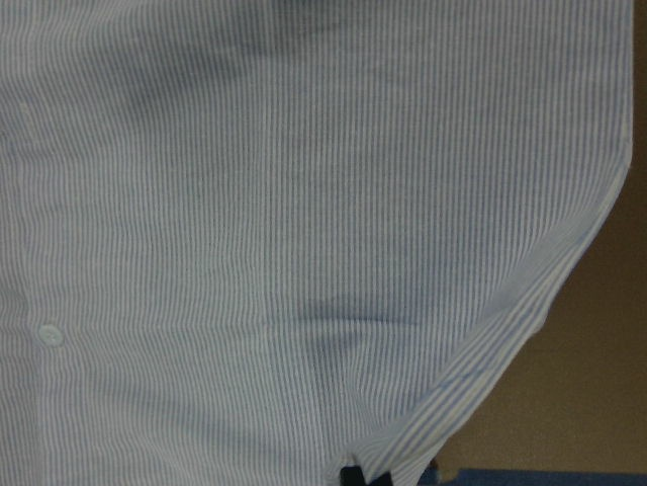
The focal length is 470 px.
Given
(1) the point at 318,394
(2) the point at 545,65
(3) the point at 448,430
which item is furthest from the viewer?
(1) the point at 318,394

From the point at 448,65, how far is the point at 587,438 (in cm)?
18.1

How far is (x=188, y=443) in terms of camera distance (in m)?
0.229

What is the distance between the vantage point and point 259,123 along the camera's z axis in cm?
21.1

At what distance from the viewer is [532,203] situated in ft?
0.651

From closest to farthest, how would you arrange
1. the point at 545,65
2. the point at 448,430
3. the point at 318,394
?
the point at 448,430 → the point at 545,65 → the point at 318,394

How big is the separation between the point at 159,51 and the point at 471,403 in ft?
0.635

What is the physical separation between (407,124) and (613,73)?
3.35 inches

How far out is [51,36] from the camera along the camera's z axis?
0.215 m

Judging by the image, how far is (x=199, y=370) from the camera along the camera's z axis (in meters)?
0.224

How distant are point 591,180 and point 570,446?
0.402 feet

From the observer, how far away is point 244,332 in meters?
0.219

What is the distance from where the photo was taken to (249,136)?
0.695 ft

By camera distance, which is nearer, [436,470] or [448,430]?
[448,430]

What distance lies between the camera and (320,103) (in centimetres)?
20.6

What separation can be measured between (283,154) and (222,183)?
0.032 metres

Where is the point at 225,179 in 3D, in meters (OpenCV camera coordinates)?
(-0.046, -0.028, 0.216)

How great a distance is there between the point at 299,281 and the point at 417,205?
0.063m

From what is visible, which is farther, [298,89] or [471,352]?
[298,89]

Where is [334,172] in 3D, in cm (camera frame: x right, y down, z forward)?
(0.4, -3.1, 20.8)

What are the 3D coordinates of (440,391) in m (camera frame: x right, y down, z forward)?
(0.042, 0.054, 0.168)

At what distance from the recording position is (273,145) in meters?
0.210

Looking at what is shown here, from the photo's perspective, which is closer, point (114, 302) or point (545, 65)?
point (545, 65)
